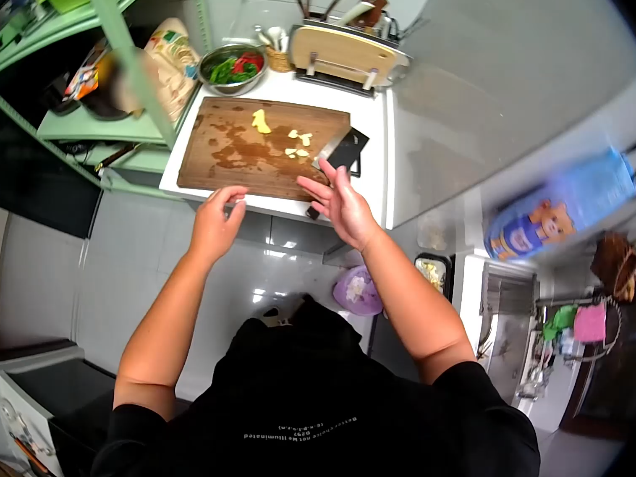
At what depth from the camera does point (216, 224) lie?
0.349 meters

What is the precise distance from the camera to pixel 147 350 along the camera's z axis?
256mm

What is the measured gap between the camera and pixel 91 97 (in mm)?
445

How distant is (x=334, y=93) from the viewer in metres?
0.724

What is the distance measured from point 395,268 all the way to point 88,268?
58.53 inches

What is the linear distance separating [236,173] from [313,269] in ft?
2.847

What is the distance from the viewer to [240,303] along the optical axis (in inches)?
45.35

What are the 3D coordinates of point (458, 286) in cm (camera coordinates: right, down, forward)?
(43.9, 14.7, 70.8)

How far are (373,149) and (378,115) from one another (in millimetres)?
142

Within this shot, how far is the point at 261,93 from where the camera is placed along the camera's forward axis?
0.666 meters

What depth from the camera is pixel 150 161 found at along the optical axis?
0.852 m

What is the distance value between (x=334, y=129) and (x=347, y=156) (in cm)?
8.8

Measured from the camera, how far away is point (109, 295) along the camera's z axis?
102.6 cm

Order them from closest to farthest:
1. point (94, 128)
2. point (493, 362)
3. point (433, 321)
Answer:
point (433, 321)
point (94, 128)
point (493, 362)

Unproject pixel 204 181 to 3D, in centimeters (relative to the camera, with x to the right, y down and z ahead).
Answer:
(-27.7, -13.9, 57.9)

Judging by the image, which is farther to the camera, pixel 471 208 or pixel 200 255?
pixel 471 208

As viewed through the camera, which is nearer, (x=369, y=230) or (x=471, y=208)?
(x=369, y=230)

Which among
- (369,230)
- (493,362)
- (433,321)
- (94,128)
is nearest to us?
(433,321)

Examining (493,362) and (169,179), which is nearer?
(169,179)

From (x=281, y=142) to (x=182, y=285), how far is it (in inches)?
17.84

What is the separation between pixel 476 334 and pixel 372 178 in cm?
58.5

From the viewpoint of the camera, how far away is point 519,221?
0.968ft

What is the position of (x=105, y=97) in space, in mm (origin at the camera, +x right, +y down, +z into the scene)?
(-590, -401, 458)
